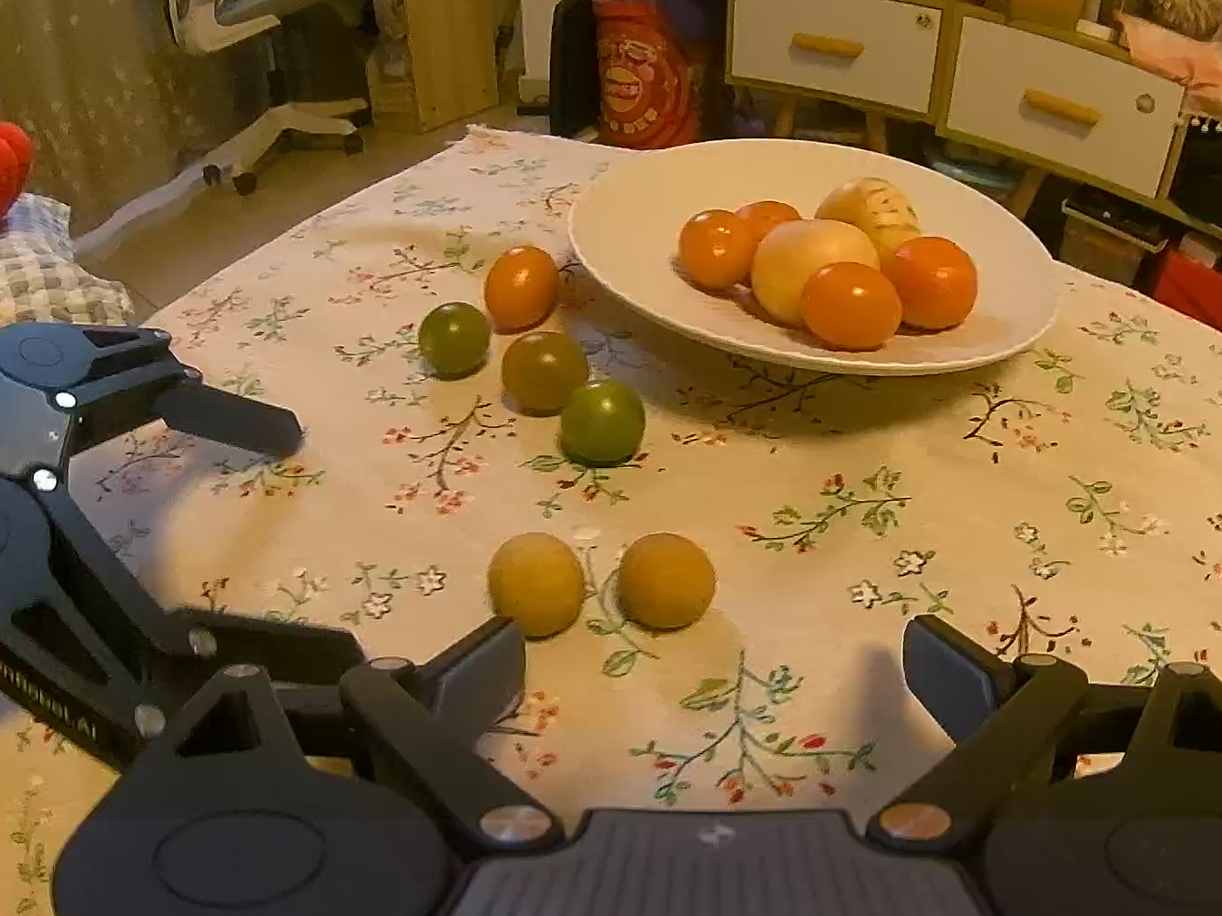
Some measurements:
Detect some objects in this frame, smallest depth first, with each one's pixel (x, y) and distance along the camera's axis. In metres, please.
- pale yellow fruit: [536, 581], 0.166 m
- pale yellow fruit: [667, 581], 0.170 m
- green cherry tomato: [603, 422], 0.213 m
- orange tomato: [848, 305], 0.218 m
- green cherry tomato: [541, 371], 0.230 m
- orange tomato: [934, 280], 0.234 m
- pale yellow fruit: [791, 252], 0.243 m
- green cherry tomato: [453, 339], 0.243 m
- orange tomato: [717, 248], 0.254 m
- pale yellow fruit: [874, 206], 0.266 m
- orange tomato: [521, 286], 0.266 m
- white plate: [624, 229], 0.279 m
- orange tomato: [761, 217], 0.280 m
- wooden cabinet: [1048, 100], 0.818 m

